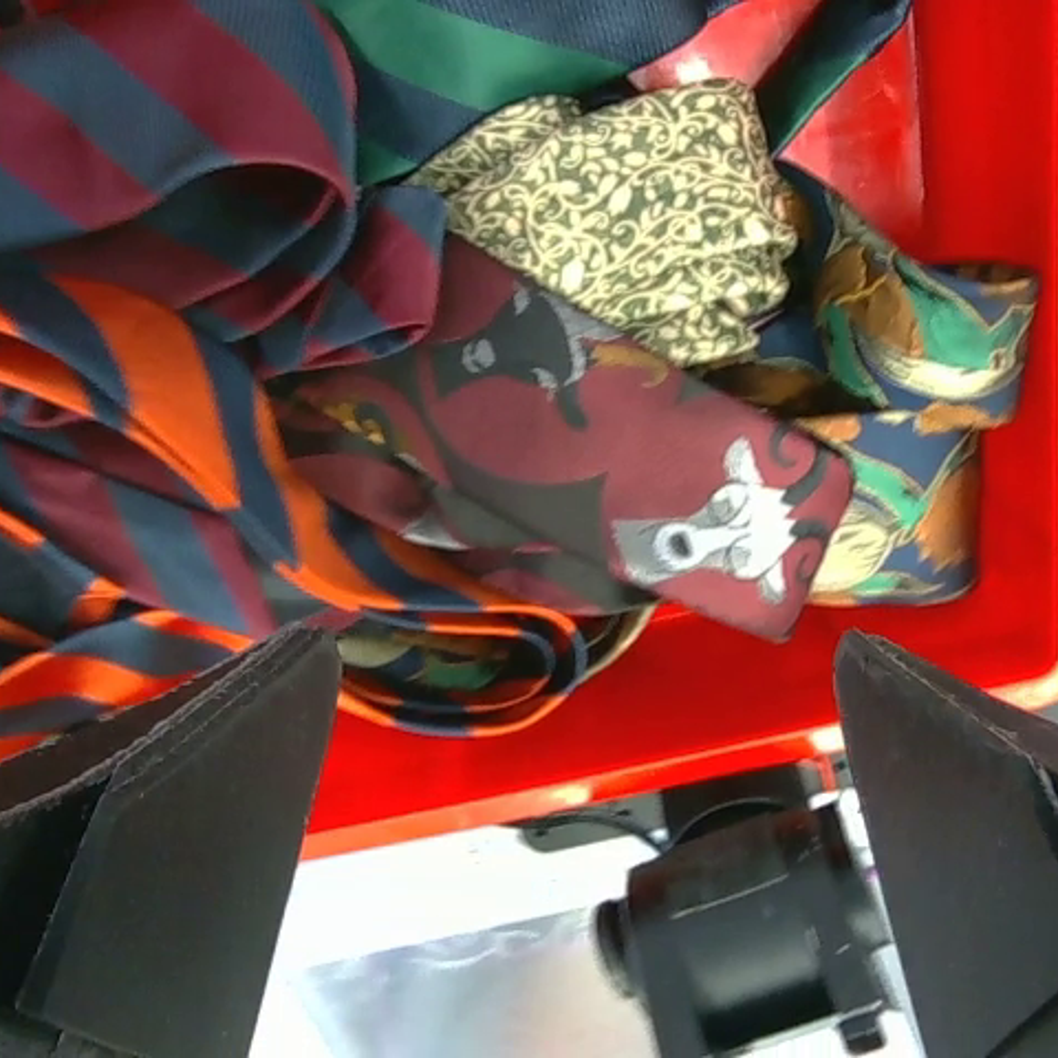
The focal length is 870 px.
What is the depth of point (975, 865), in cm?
9.5
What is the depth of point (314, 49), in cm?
19.9
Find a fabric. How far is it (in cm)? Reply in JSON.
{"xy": [638, 208], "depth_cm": 21.3}
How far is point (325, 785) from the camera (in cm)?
32.3
